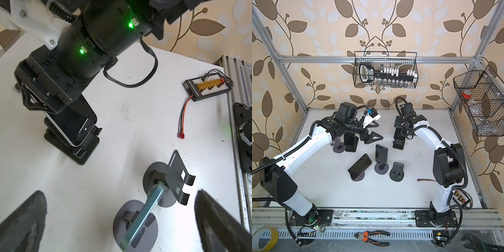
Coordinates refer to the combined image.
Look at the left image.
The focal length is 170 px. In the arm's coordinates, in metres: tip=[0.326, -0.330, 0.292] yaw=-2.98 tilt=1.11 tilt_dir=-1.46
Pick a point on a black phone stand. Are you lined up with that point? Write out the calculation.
Black phone stand: at (81, 153)
Going straight down, the gripper lands at: (107, 225)
Offset right in the image ~ -0.056 m
Offset up in the image ~ 0.103 m
Image right, in the arm's axes = (cos(yaw), sin(yaw)) = (cos(-2.98), sin(-2.98)) = (-0.987, -0.161)
Image up, in the arm's axes = (-sin(yaw), cos(yaw)) = (0.161, -0.987)
Move = offset right * image right + offset up * image up = -0.056 * (-0.987, -0.161) + 0.103 * (0.161, -0.987) = (0.072, -0.093) m
New position = tip + move = (0.326, -0.330) + (0.072, -0.093) = (0.398, -0.423) m
Length of the move = sqrt(0.072**2 + (-0.093)**2) = 0.118 m
Lined up (within 0.02 m)? 0.118 >= 0.02, so no
